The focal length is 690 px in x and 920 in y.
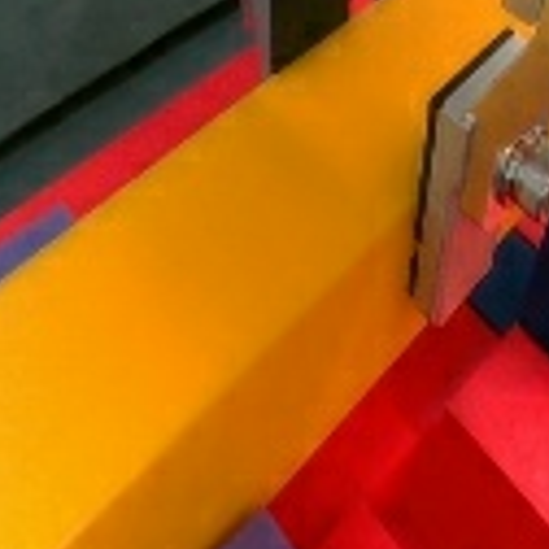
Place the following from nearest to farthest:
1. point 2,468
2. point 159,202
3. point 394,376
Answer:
point 2,468
point 159,202
point 394,376

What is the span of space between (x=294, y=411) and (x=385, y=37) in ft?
0.21

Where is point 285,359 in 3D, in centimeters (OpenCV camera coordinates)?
(0.2, 1.0, 11.0)

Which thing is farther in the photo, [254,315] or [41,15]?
[41,15]

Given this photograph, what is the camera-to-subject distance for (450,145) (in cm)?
10.7

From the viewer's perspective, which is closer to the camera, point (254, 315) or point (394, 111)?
point (254, 315)

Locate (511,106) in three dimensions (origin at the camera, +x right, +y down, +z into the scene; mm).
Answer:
(38, -20, 108)

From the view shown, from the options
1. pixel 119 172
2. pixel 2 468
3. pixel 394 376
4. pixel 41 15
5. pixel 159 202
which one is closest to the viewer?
pixel 2 468

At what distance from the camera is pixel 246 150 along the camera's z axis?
0.13 meters

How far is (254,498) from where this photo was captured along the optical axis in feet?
0.41

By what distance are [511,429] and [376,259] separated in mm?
95

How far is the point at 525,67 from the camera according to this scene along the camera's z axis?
105 mm

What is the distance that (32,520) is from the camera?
0.298ft

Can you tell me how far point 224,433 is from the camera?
106 mm

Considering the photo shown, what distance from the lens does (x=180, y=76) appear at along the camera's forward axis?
357mm

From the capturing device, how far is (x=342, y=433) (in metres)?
0.20

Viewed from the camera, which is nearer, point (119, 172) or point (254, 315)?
point (254, 315)

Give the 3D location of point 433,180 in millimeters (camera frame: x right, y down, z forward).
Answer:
(27, -12, 114)

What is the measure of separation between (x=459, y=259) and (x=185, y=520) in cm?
5.9

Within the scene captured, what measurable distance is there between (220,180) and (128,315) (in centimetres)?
2.6

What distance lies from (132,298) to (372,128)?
0.05m

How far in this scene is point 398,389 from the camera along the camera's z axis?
211 millimetres
